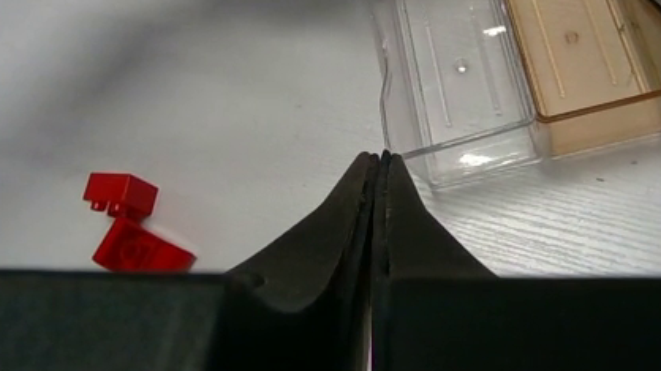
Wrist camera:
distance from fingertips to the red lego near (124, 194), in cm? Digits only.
30.5
